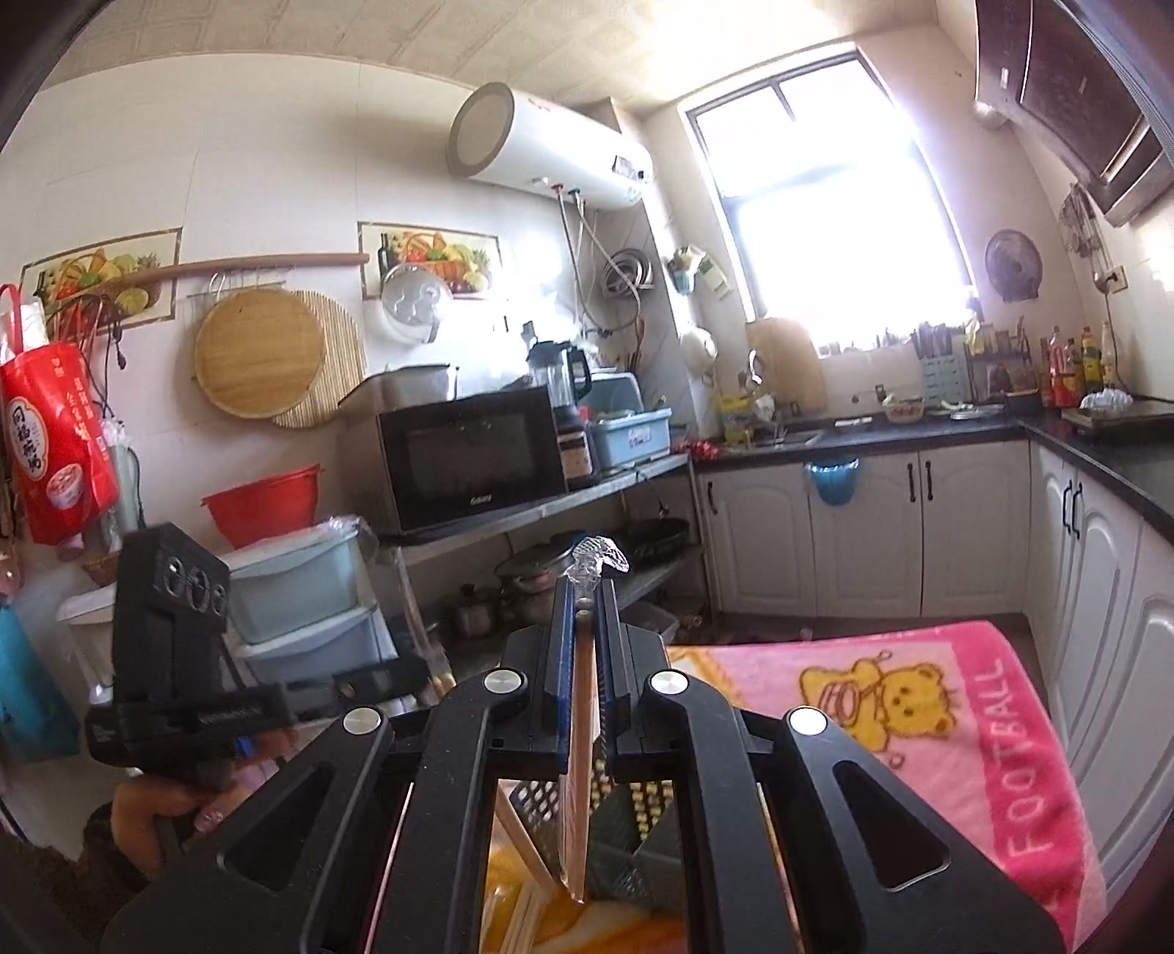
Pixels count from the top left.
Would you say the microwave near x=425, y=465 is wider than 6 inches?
yes
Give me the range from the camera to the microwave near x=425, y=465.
89.6 centimetres
